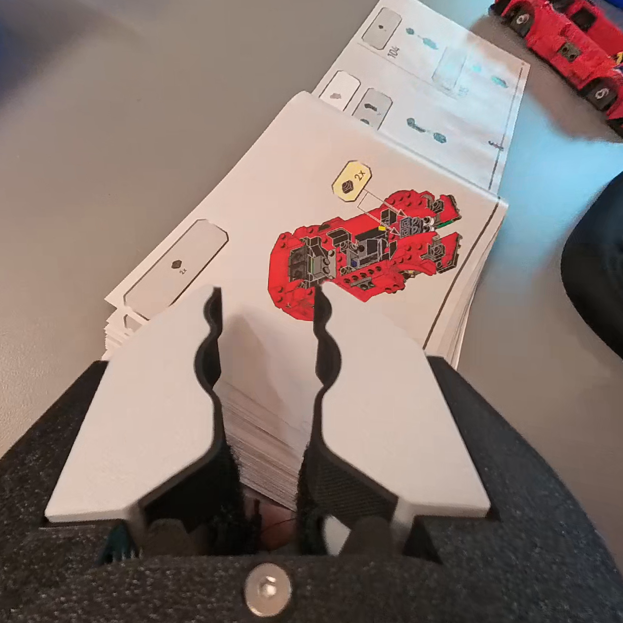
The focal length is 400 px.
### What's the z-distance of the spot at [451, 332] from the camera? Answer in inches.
7.7 in

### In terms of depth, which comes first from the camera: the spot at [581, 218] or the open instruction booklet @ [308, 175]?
The open instruction booklet @ [308, 175]

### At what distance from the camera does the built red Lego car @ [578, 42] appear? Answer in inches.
13.0 in

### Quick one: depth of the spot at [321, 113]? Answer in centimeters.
22.1 cm

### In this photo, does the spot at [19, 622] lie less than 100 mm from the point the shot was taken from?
Yes

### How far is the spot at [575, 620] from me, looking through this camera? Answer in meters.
0.054 m

